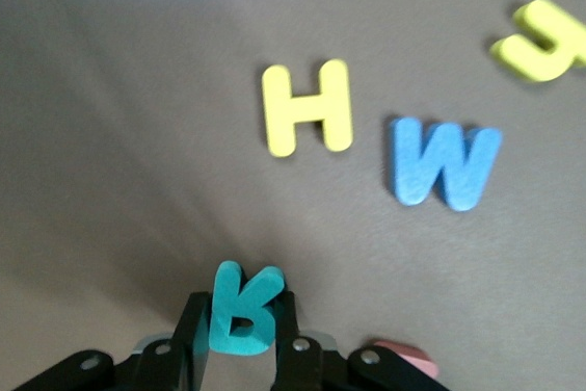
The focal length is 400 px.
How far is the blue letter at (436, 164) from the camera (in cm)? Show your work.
True size ≈ 3.6 cm
Opposite edges: (392, 159), (489, 171)
Apparent size = √((489 - 392)² + (171 - 159)²) = 98 px
Depth = focal length · true size / apparent size = 400 · 3.6 / 98 = 14.7 cm
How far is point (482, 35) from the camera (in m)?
0.147
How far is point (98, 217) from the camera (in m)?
0.154
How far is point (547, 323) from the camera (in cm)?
16.1
